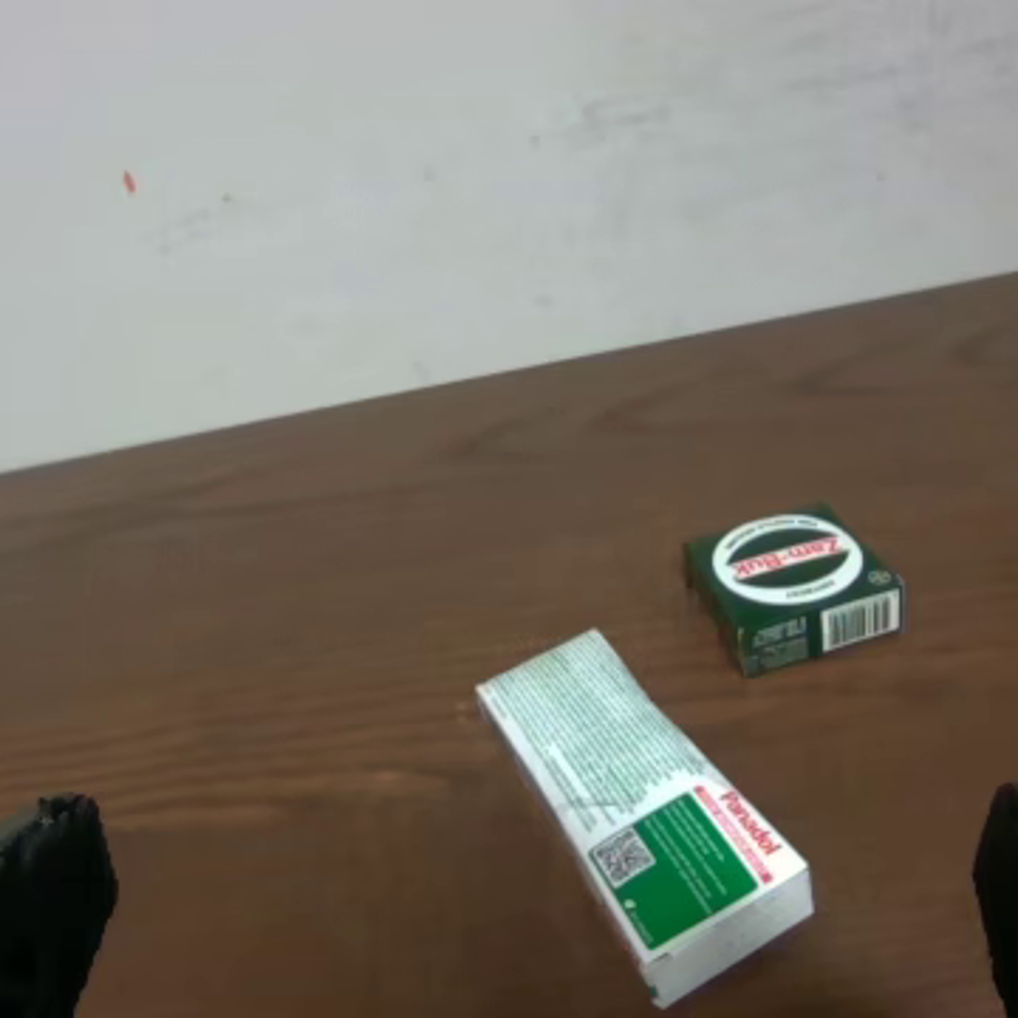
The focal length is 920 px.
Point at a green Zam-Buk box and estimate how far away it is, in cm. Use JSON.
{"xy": [801, 592], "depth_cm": 33.5}
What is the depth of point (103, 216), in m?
0.552
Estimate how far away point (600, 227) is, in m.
0.567
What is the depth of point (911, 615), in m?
0.349
